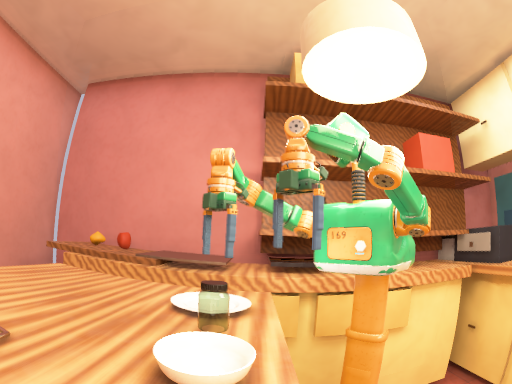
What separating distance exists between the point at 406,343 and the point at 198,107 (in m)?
2.47

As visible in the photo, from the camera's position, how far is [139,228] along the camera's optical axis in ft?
6.47

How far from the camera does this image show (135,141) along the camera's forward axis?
211.1cm

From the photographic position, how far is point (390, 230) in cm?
57.3

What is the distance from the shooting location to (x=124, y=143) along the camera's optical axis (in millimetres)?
2108

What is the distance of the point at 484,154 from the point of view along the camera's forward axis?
1.68 metres

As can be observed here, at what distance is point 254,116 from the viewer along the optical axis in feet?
7.07

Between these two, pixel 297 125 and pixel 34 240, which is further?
pixel 34 240

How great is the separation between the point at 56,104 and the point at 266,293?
9.144ft

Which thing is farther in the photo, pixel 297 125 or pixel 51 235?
pixel 51 235

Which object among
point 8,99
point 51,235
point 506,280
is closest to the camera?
point 506,280

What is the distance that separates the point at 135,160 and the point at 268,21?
160.2 cm

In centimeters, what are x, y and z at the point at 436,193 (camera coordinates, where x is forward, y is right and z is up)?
(191.1, 165.0, -1.4)

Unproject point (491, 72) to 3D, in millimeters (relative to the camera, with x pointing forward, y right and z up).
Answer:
(1432, 2186, 1109)

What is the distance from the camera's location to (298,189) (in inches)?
18.44

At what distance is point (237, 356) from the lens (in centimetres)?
37.0

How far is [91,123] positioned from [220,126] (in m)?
1.38

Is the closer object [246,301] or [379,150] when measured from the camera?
[379,150]

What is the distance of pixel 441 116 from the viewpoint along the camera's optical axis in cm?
170.8

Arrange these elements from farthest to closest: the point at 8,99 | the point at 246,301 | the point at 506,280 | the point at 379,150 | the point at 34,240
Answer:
the point at 34,240 > the point at 8,99 > the point at 506,280 > the point at 246,301 > the point at 379,150

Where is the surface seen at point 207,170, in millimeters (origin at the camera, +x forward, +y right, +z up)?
(2064, -401, 178)

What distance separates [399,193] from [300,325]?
3.472ft

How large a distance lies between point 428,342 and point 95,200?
2.90m
